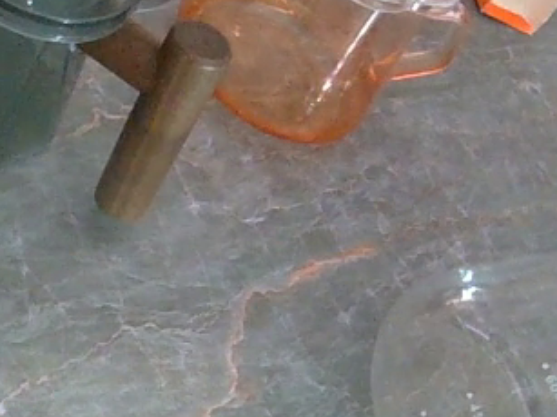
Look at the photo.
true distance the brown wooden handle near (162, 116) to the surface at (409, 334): 0.162 m
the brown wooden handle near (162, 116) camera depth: 0.214 m
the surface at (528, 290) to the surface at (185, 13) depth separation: 0.049 m
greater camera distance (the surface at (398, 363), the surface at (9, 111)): the surface at (398, 363)
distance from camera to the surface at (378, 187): 0.354 m
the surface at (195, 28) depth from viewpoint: 0.205 m
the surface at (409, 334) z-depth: 0.317 m
